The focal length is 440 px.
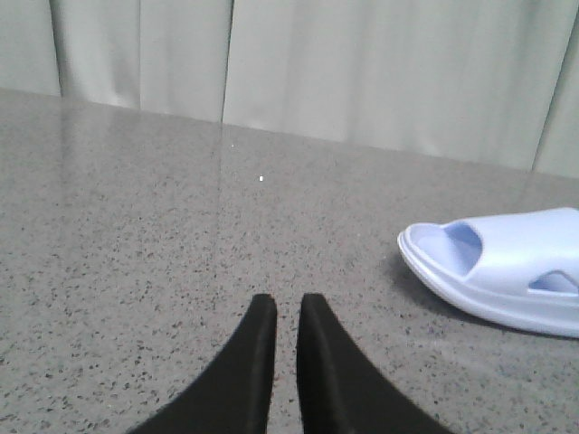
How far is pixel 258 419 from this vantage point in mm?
64

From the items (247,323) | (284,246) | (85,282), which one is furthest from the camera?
(284,246)

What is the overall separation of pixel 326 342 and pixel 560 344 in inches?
9.88

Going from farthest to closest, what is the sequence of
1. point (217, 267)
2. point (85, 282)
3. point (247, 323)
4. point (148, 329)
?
point (217, 267) → point (85, 282) → point (148, 329) → point (247, 323)

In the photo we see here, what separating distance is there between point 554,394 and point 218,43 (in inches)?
20.90

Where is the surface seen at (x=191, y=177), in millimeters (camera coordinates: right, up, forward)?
(-98, 21, 440)

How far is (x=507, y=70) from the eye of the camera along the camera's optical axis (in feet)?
1.913

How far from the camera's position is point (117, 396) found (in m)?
0.196

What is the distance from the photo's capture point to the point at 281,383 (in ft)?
0.705

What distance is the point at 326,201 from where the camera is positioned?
43.3 cm

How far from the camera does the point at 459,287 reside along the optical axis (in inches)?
10.79

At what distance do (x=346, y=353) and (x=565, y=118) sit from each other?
0.638 m

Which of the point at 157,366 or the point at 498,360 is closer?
the point at 157,366

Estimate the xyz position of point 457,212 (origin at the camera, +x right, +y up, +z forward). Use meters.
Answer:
(0.169, -0.013, 0.454)

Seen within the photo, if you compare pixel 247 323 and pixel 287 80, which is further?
pixel 287 80

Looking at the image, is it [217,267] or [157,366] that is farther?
[217,267]

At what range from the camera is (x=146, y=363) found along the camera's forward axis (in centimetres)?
21.5

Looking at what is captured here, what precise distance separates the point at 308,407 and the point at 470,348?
199mm

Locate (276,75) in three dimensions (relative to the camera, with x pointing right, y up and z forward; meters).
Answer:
(-0.019, 0.169, 0.609)

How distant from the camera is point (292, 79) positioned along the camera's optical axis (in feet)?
2.001

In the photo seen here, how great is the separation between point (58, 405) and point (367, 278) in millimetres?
198

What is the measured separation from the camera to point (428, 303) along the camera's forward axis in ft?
0.966

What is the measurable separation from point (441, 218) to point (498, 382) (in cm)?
21.5
